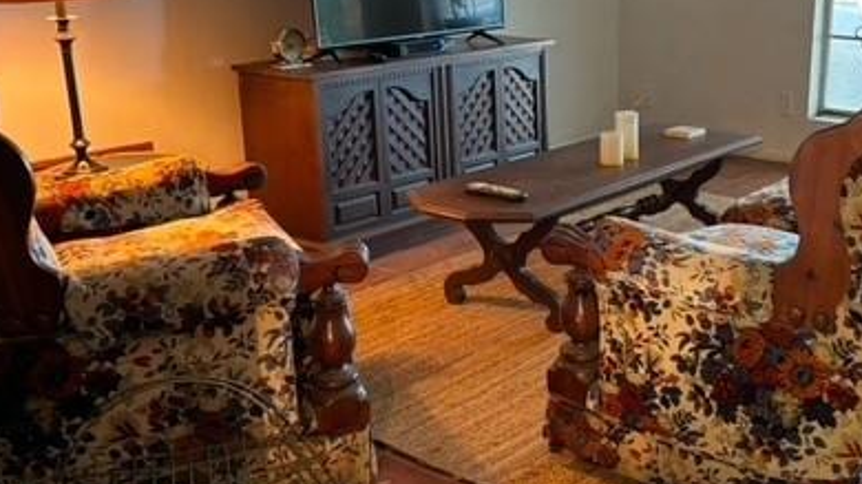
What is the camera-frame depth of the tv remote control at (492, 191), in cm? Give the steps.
Opposite edges: (464, 185), (526, 197)
Real span across the view: about 19.2 cm
Apparent span = sqrt((526 - 464)^2 + (197 - 185)^2) = 63 px
Focal length: about 1070 px
Depth = focal length * real span / apparent span = 1070 * 19.2 / 63 = 326.1 cm
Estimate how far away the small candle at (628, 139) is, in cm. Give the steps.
Opposite edges: (626, 109), (627, 162)
Real span across the view: about 18.0 cm
Apparent span = sqrt((627 - 626)^2 + (162 - 109)^2) = 53 px
Depth = focal length * real span / apparent span = 1070 * 18.0 / 53 = 363.4 cm
